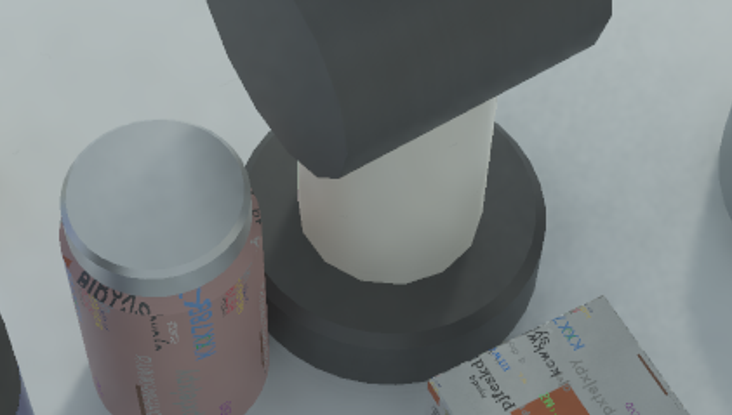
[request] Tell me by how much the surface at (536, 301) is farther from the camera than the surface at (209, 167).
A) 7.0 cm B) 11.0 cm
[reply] B) 11.0 cm
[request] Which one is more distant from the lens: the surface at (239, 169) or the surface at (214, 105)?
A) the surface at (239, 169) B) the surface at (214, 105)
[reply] B) the surface at (214, 105)
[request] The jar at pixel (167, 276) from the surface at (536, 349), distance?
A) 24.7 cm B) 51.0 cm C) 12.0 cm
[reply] C) 12.0 cm
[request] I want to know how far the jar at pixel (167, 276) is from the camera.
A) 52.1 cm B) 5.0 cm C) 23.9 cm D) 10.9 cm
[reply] A) 52.1 cm
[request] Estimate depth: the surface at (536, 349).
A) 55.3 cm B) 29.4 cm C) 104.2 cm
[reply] A) 55.3 cm
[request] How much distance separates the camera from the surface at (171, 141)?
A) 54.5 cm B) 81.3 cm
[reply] A) 54.5 cm
